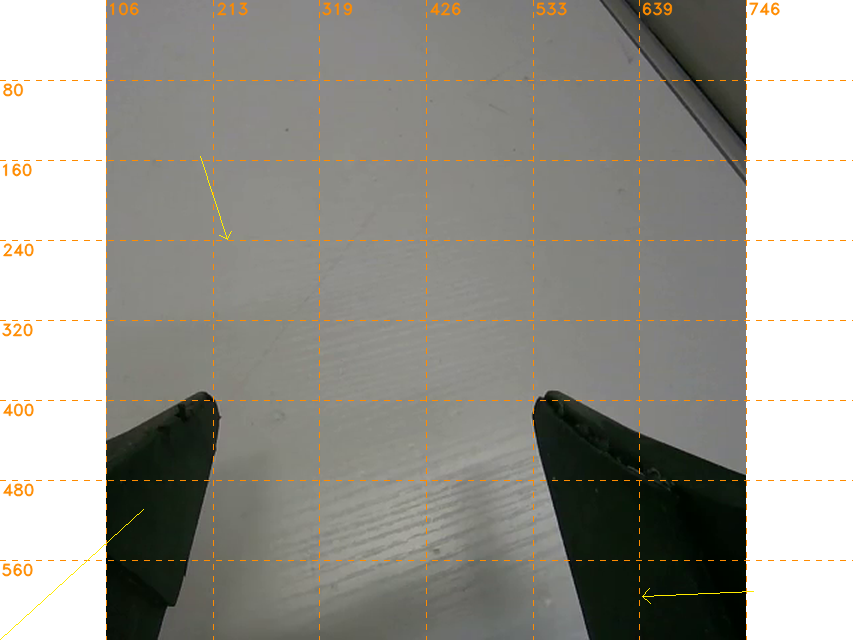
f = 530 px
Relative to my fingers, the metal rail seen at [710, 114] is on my right.
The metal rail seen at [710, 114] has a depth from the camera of 29 cm.
